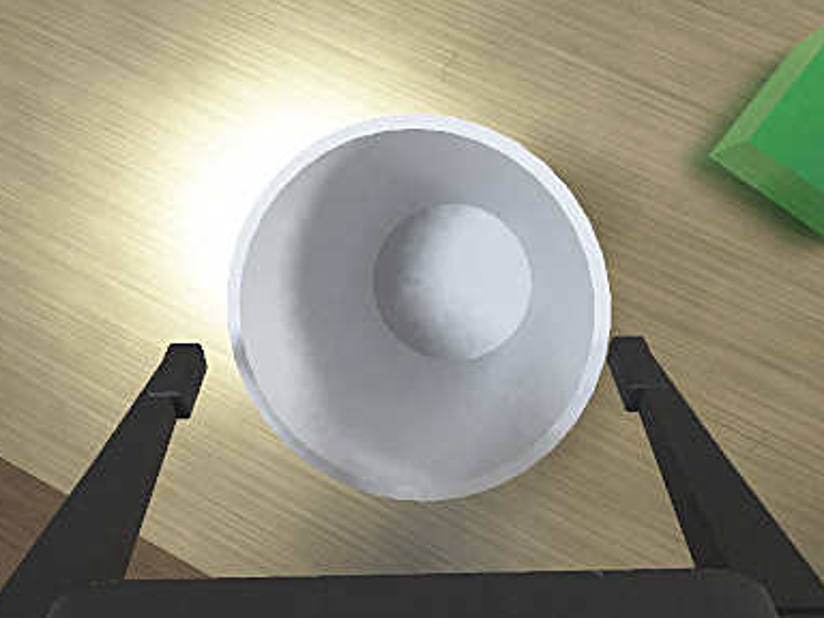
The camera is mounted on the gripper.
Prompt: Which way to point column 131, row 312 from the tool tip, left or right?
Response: Left

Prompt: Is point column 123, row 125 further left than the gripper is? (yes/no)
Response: Yes

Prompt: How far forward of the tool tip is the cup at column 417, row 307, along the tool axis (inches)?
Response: 3 inches

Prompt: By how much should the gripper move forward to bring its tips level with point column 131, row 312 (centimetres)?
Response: 9 centimetres

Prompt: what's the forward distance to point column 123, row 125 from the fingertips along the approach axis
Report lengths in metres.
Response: 0.12 metres

